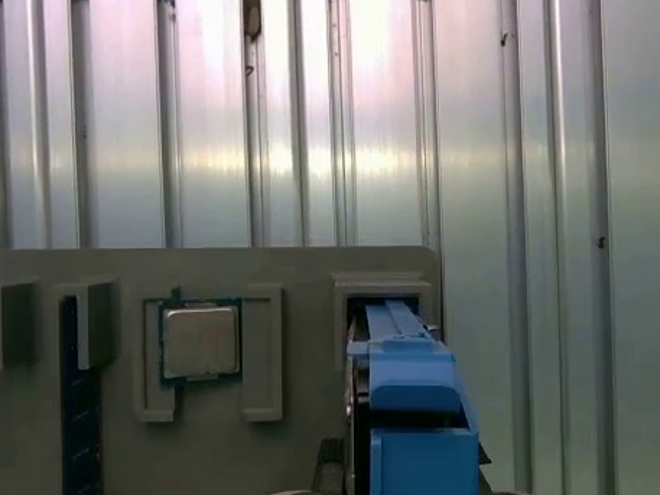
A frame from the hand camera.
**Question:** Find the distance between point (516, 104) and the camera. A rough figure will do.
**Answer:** 10 inches

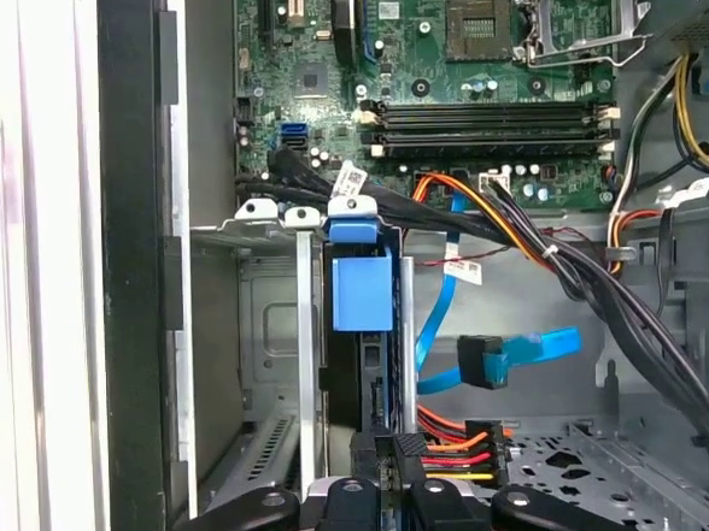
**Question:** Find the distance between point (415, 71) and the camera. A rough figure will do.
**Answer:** 12 inches

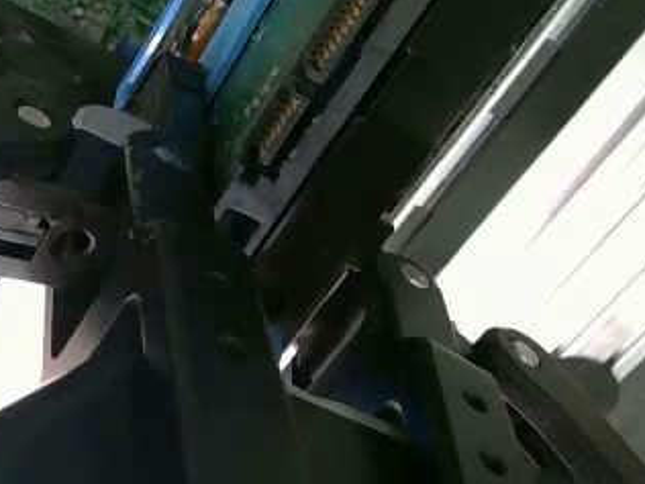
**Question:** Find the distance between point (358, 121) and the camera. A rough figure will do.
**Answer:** 5 inches

